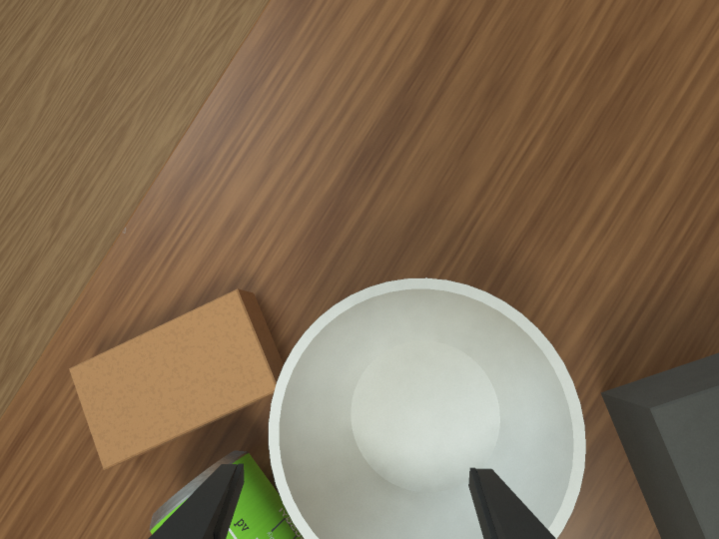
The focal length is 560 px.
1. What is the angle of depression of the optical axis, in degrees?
79°
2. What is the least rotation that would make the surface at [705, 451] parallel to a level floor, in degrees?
0°
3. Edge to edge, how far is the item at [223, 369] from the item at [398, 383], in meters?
0.017 m
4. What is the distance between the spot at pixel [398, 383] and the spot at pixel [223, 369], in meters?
0.085 m
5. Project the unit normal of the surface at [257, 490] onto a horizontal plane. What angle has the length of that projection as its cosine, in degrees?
18°
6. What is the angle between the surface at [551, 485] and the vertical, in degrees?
13°
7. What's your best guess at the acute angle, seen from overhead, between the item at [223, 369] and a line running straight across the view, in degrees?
24°
